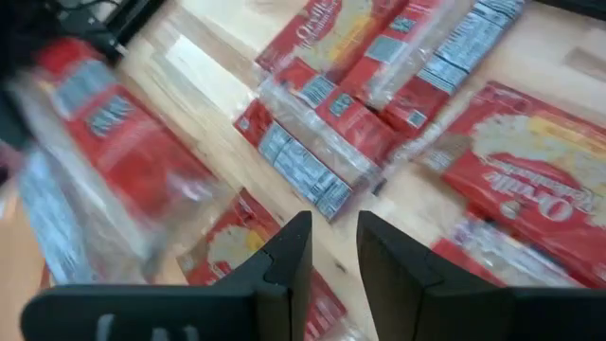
The span of the white nutrition label at [318, 185] from edge to edge is 3.4 centimetres.
The nearer to the camera, of the white nutrition label at [318, 185] and the red popcorn bag at [518, 152], is the red popcorn bag.
In the real scene, the red popcorn bag at [518, 152] and the white nutrition label at [318, 185] are separated by 15.7 centimetres, point to point.
